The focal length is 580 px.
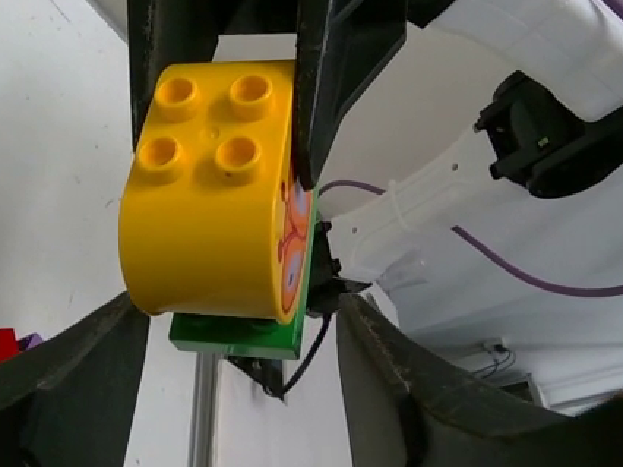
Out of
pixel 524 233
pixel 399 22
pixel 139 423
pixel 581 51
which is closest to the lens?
pixel 399 22

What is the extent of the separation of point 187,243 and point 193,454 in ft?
1.453

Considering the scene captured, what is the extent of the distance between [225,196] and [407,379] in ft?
0.152

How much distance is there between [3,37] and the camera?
0.470m

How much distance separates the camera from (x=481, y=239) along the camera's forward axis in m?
1.174

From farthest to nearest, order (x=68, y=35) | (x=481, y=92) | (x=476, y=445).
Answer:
(x=481, y=92) > (x=68, y=35) > (x=476, y=445)

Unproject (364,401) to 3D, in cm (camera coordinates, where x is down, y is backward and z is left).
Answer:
(3.1, -10.7, -1.0)

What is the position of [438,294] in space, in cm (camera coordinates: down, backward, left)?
(13.7, -130.4, -27.8)

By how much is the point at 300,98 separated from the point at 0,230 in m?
0.356

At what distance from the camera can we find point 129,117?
1.971ft

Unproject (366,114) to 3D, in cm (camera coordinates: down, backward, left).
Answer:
(-17.4, -86.0, -7.9)

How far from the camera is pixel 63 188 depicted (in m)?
0.471

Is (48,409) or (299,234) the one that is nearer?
(48,409)

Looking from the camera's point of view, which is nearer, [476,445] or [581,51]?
[476,445]

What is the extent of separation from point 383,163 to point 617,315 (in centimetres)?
191.8

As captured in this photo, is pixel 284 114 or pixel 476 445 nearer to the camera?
pixel 476 445

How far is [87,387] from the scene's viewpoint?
9.9 cm

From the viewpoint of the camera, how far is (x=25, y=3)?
51.3 centimetres

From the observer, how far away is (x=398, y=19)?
0.579 feet

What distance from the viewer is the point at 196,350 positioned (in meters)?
0.141

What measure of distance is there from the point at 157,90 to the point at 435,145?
32.62 inches

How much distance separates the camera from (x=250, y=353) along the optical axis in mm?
140
